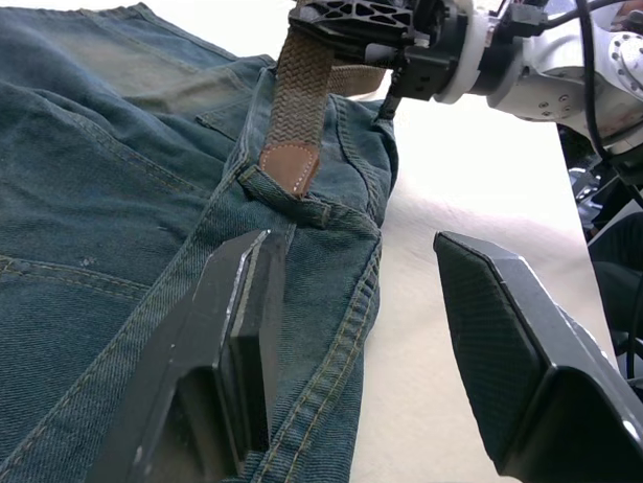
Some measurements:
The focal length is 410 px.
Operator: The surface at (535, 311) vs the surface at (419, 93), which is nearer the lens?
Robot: The surface at (535, 311).
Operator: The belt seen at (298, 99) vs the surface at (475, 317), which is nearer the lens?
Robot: The surface at (475, 317).
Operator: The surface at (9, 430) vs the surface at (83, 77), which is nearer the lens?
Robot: The surface at (9, 430).
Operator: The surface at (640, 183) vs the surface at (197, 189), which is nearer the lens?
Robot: The surface at (197, 189).
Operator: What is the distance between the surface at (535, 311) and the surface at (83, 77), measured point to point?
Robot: 333 mm.
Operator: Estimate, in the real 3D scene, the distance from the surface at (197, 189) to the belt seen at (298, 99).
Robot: 84 mm.
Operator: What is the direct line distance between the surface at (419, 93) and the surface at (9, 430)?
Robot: 275 mm.
